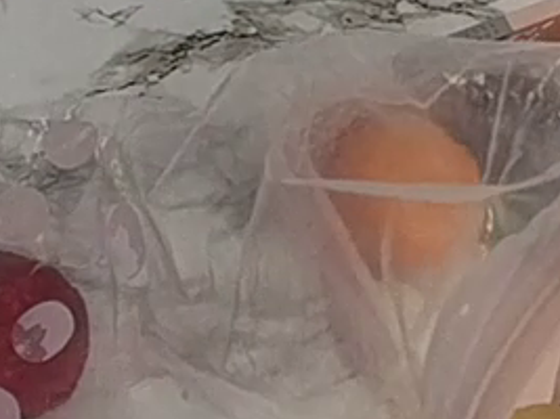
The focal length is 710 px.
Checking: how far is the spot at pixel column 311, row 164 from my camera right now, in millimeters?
The spot at pixel column 311, row 164 sits about 368 millimeters away.
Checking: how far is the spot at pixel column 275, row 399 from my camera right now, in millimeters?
The spot at pixel column 275, row 399 sits about 344 millimeters away.
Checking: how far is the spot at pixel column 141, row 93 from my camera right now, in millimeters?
The spot at pixel column 141, row 93 sits about 370 millimeters away.
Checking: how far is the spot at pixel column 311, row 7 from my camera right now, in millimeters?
The spot at pixel column 311, row 7 sits about 412 millimeters away.
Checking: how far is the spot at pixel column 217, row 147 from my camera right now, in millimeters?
The spot at pixel column 217, row 147 sits about 372 millimeters away.
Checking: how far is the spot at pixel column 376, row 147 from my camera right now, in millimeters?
The spot at pixel column 376, row 147 sits about 365 millimeters away.
